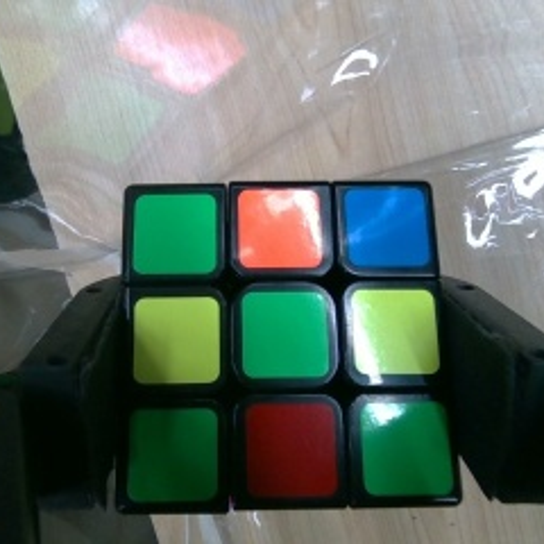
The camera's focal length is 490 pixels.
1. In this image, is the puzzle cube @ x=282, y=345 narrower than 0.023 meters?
No
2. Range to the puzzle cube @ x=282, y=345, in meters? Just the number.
0.087
